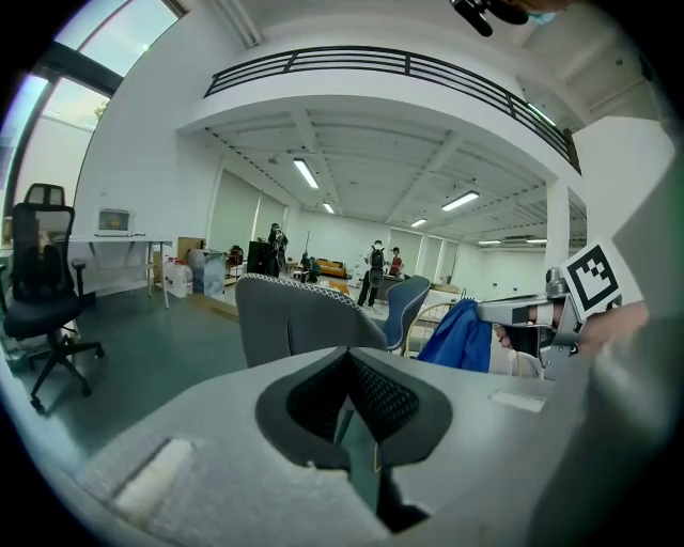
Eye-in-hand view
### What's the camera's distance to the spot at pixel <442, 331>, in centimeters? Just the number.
21.3

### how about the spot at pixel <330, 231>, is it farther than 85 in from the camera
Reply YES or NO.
YES.

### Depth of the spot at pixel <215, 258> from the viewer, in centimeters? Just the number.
237.9

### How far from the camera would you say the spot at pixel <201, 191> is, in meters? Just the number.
2.191

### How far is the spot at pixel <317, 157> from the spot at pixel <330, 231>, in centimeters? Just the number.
259.2

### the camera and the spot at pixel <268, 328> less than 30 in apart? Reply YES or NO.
YES.

